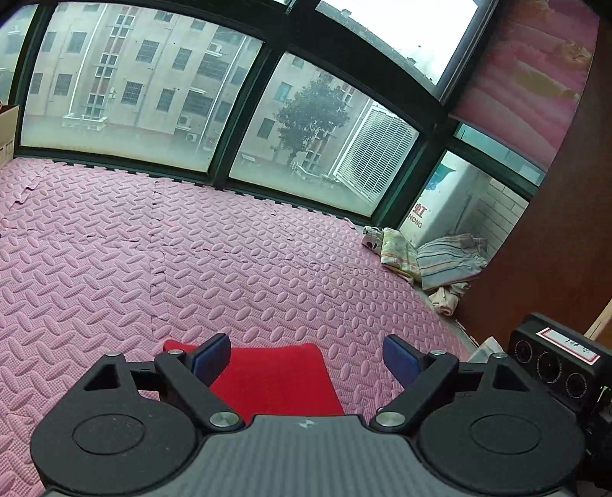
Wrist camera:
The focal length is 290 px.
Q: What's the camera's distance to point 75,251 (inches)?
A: approximately 11.9 in
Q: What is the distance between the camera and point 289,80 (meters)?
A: approximately 0.612 m
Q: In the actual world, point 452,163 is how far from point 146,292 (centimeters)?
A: approximately 122.0 cm
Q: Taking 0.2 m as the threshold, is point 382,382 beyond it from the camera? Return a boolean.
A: true
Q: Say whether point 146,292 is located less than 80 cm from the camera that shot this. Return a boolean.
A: true
